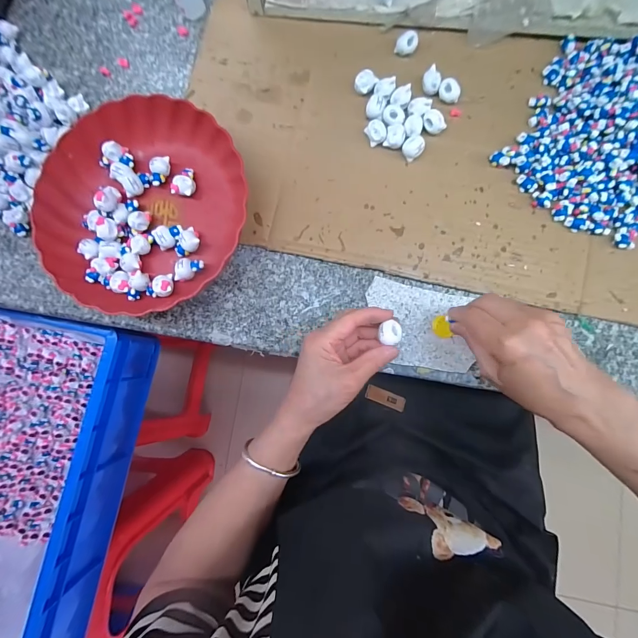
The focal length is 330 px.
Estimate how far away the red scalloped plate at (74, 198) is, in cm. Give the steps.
Edge pixels: (138, 95), (138, 315)
Real size: about 25.4 cm
Apparent size = 315 - 95 = 220 px
Depth = focal length * real size / apparent size = 330 * 25.4 / 220 = 38.1 cm
